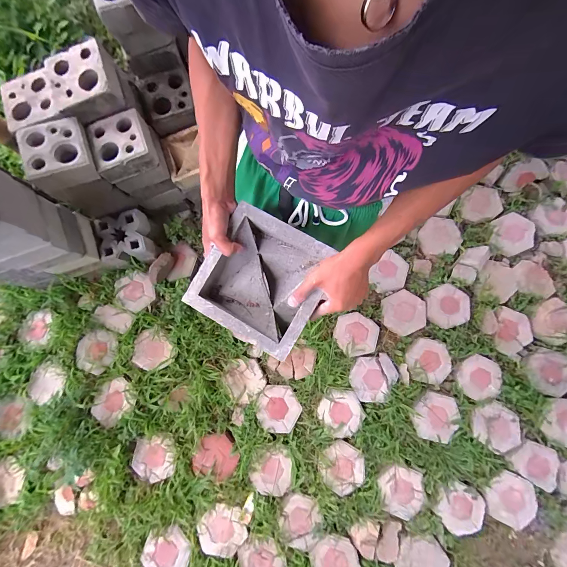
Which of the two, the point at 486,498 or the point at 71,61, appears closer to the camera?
the point at 71,61

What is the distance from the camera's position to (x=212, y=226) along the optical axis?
0.470m

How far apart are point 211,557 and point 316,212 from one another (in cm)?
144.6

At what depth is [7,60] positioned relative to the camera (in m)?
1.473

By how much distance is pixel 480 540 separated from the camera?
3.972ft

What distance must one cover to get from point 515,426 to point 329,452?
0.814 m

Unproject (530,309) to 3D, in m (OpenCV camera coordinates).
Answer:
(1.149, 0.121, 1.355)

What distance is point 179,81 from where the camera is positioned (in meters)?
1.183

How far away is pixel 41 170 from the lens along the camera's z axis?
96.6 centimetres

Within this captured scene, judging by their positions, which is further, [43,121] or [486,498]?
[486,498]

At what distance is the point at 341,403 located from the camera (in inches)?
50.97

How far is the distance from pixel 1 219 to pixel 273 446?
124.7cm

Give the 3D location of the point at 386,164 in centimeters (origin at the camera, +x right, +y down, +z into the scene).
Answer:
(11.2, -12.9, 31.6)

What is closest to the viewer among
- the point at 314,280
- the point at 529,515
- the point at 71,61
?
the point at 314,280

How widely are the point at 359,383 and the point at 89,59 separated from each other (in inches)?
63.20

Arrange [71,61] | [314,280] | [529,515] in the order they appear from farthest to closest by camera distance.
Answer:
[529,515] → [71,61] → [314,280]

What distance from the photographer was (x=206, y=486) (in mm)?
1213

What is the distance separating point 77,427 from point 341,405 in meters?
1.098

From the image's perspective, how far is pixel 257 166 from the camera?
1.761ft

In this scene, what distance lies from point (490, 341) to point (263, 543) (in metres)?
1.298

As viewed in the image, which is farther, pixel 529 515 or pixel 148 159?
pixel 529 515

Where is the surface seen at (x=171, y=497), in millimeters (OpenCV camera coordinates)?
(-459, 877, 1193)

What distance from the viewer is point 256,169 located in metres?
0.538
